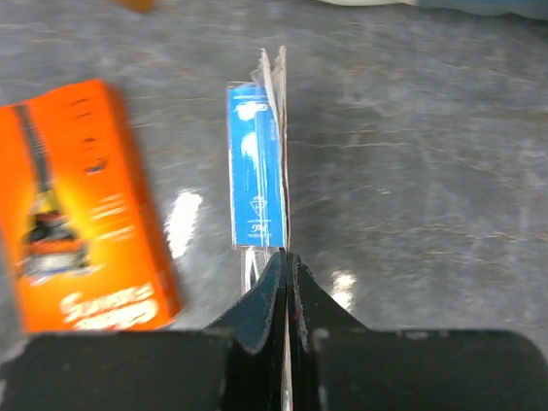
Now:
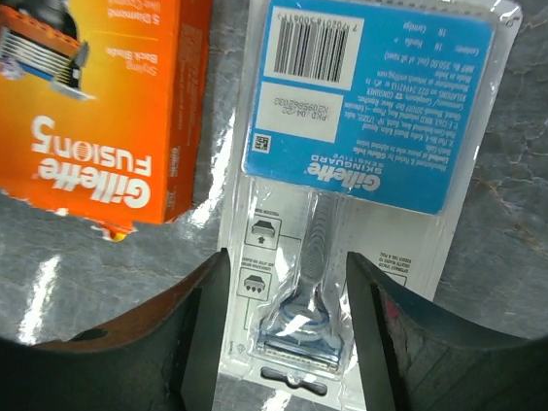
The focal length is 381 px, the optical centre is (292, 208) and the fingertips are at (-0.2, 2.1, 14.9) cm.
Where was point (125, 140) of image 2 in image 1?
[128, 281]
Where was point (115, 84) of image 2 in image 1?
[109, 253]
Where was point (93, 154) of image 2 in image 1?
[109, 302]
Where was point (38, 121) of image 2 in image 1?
[66, 301]
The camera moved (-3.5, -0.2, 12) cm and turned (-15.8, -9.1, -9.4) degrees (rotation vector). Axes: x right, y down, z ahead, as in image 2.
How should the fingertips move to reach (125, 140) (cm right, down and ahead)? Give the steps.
Match in image 1: (128, 281)
Lens distortion: too large to triangulate
Estimated depth ≈ 16.1 cm
Right of the camera = (x − centre x) × depth ÷ focal length = (125 − 292) × 16.1 ÷ 381 = -7.1 cm
Down from the camera = (y − centre y) × depth ÷ focal length = (140 − 208) × 16.1 ÷ 381 = -2.9 cm
From the fingertips = (right, down, depth) − fingertips = (-7.1, -2.9, 16.1) − (-0.2, 2.1, 14.9) = (-6.9, -5.0, 1.2) cm
Between the fingers? no
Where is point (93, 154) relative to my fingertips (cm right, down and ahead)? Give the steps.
Match in image 1: (109, 302)
Lens distortion: too large to triangulate
Estimated depth ≈ 16.7 cm
Right of the camera = (x − centre x) × depth ÷ focal length = (93 − 292) × 16.7 ÷ 381 = -8.7 cm
Down from the camera = (y − centre y) × depth ÷ focal length = (154 − 208) × 16.7 ÷ 381 = -2.4 cm
From the fingertips = (right, down, depth) − fingertips = (-8.7, -2.4, 16.7) − (-0.2, 2.1, 14.9) = (-8.5, -4.5, 1.8) cm
Between the fingers? no
